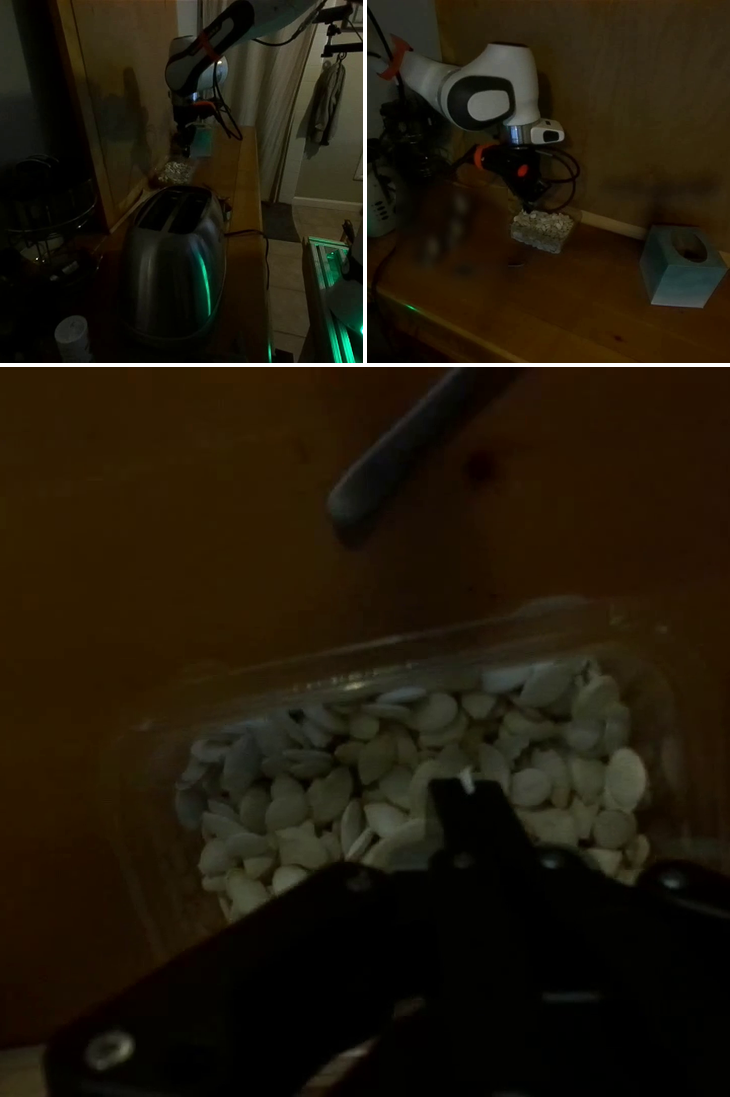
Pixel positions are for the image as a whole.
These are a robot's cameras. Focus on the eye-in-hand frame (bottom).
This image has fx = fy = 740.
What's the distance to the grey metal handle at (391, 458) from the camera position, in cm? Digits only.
25
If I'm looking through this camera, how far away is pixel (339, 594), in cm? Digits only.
27
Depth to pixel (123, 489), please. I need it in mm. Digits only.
260
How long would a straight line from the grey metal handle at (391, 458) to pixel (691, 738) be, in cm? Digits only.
15
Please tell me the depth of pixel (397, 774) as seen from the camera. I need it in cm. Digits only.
24
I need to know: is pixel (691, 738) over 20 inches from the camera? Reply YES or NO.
NO
